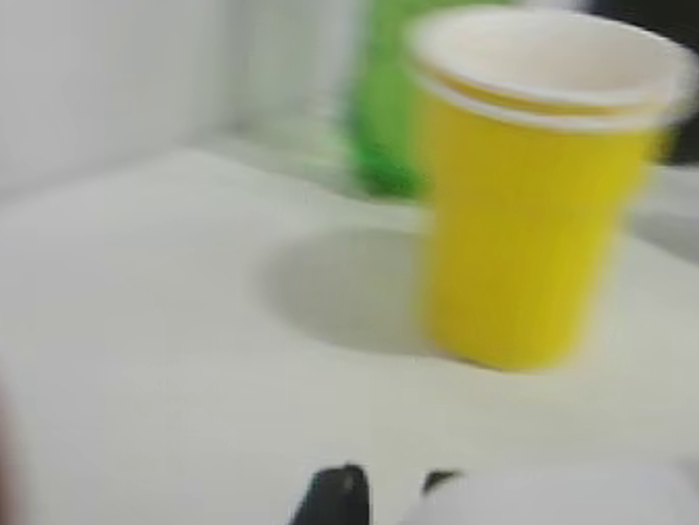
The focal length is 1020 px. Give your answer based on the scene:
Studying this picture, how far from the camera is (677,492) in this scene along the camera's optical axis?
7.7 centimetres

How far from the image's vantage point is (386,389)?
10.57 inches

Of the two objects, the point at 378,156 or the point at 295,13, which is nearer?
the point at 378,156

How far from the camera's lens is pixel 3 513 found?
175 millimetres

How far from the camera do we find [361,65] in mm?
355

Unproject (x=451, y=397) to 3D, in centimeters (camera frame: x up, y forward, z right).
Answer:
(-3.5, 26.7, 2.7)

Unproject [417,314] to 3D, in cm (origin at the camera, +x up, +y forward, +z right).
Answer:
(-1.5, 30.2, 2.0)

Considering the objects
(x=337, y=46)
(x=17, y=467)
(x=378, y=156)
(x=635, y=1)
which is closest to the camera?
(x=17, y=467)

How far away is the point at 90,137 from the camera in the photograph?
362mm

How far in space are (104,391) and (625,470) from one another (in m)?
0.200

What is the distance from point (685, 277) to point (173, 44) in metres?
0.198

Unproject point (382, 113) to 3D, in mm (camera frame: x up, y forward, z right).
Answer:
(51, 349, 11)

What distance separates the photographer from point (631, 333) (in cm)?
30.1

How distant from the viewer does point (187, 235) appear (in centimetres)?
33.4

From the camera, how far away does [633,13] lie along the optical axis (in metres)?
0.398

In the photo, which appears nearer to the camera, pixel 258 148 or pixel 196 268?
pixel 196 268

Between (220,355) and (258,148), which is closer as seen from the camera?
(220,355)

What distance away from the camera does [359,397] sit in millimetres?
264

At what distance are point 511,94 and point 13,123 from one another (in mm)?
179

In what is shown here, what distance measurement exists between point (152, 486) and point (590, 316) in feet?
0.432

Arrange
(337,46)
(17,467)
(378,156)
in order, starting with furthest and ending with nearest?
(337,46)
(378,156)
(17,467)

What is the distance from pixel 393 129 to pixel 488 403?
0.119 m

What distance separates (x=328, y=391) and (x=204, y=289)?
0.061 metres
